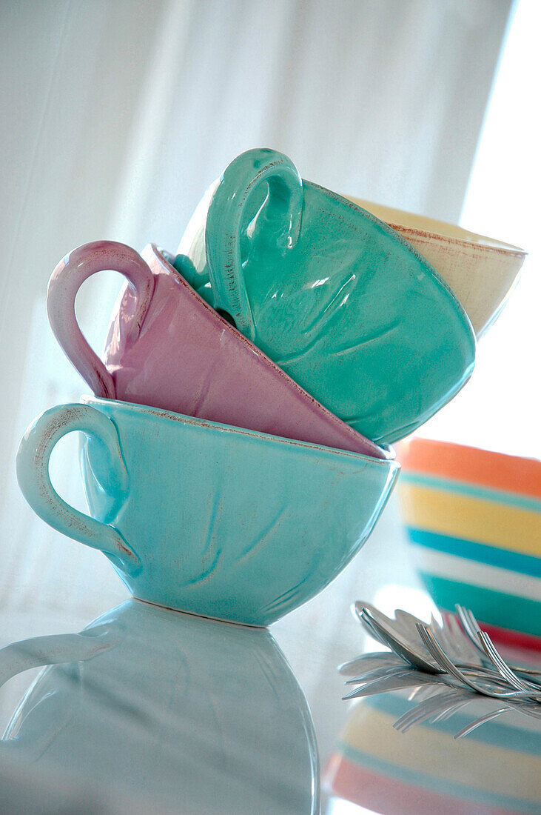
Is the stack of teacups in front of the striped bowl at pixel column 476, row 533, as seen from the camera? -> Yes.
Work out how far the green teacup at pixel column 328, row 295 is from the camera's viewpoint. -> Roughly 40.7 cm.
distance the stack of teacups at pixel column 249, row 394 and the pale blue teacup at pixel column 206, row 507 -> Roughly 4.3 cm.
What depth does the camera see the spot at column 343, row 398 at? -> Roughly 41.4 cm.
Is the pale blue teacup at pixel column 206, row 507 more distant from the camera than 20 cm? -> Yes.
